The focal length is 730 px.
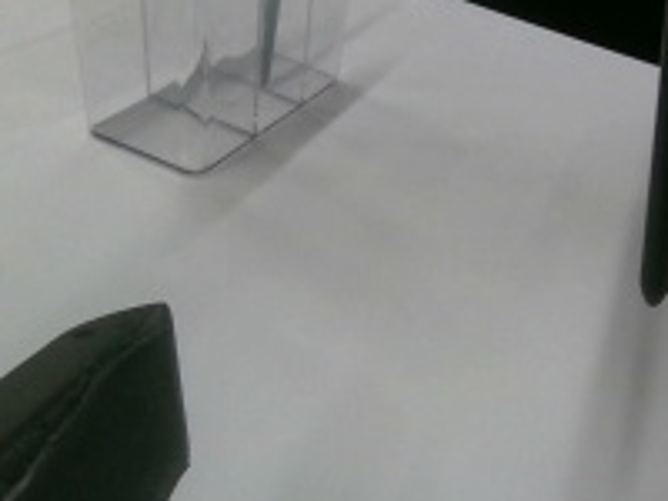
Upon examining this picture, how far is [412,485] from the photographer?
0.210m

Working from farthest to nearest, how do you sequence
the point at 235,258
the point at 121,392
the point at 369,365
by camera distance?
the point at 235,258, the point at 369,365, the point at 121,392

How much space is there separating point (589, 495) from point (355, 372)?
85 mm

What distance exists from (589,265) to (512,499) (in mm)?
130

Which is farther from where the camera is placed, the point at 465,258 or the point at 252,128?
the point at 252,128

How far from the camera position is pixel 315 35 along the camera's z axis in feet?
1.180

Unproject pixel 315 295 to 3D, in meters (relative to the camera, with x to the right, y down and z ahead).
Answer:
(-0.006, 0.017, 0.271)

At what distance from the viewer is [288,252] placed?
28.8cm

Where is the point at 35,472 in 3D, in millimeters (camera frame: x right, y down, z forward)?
(-25, 19, 66)

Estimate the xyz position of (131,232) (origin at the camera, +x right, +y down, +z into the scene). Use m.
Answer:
(-0.074, -0.006, 0.288)

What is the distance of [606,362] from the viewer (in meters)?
0.258

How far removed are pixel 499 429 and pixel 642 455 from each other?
5.0 centimetres

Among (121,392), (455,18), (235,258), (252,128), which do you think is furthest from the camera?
(455,18)

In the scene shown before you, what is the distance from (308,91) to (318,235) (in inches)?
4.26

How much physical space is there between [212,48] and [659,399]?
0.214 metres

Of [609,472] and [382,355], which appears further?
[382,355]

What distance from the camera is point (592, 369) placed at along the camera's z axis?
0.835ft

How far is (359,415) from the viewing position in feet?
0.752

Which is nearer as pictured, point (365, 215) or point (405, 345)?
point (405, 345)

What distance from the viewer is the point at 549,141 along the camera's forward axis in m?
0.385

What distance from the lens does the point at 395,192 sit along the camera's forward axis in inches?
12.98

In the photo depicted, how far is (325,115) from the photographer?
0.376 metres

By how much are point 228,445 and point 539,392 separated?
105 mm
